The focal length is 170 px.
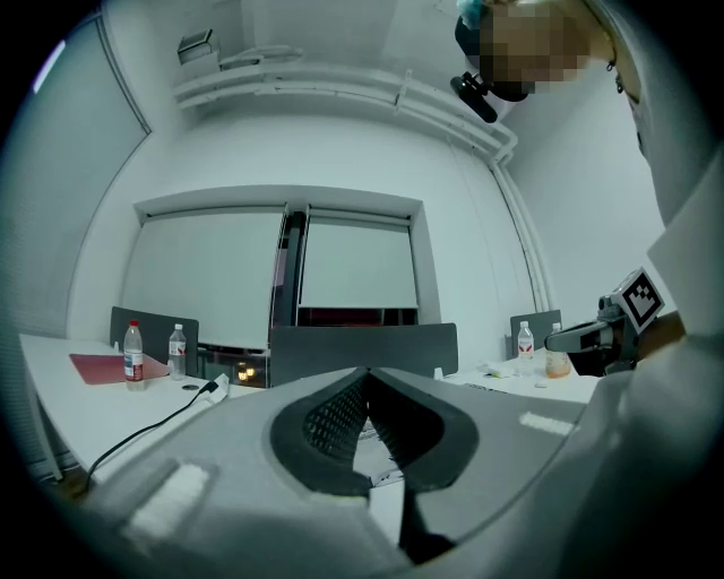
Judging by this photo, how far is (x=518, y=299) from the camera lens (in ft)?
3.350

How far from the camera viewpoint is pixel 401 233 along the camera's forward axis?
1.122 metres

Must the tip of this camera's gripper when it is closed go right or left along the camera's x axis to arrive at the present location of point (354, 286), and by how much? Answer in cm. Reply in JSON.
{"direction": "left", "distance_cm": 6.1}

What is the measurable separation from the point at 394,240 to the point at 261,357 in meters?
1.046

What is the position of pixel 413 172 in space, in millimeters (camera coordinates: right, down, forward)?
(352, -817, 1063)

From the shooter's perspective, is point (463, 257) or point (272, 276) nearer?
point (272, 276)

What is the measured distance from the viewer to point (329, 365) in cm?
59.9

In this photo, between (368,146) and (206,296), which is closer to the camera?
(206,296)

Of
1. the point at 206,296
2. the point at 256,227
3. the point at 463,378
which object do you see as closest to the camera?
the point at 463,378

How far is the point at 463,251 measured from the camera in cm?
96.8

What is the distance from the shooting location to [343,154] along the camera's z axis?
974 mm

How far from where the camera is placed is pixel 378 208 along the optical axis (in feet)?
3.457

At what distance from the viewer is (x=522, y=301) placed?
1.029m

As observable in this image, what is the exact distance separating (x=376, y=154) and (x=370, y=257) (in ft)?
2.519

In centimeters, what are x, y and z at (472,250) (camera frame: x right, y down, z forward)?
(70.4, -23.7, 99.4)

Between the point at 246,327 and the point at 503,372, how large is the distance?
3.982 ft

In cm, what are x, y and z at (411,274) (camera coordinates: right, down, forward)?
(29.8, -7.9, 105.9)

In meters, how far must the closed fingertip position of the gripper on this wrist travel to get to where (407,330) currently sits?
0.609

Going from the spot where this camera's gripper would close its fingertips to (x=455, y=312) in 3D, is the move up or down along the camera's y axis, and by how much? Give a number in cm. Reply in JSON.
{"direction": "down", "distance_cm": 8.5}

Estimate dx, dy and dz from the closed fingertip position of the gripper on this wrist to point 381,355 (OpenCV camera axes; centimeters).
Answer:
(6.1, 21.8, 53.1)

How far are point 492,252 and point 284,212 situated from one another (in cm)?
142.8

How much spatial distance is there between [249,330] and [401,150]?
1.590 metres

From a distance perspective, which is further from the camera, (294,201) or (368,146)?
(368,146)

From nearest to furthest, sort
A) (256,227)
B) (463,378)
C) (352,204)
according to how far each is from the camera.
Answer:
(463,378)
(256,227)
(352,204)

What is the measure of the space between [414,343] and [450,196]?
42.33 inches

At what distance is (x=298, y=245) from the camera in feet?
3.212

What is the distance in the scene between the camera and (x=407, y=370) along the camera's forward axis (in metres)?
0.645
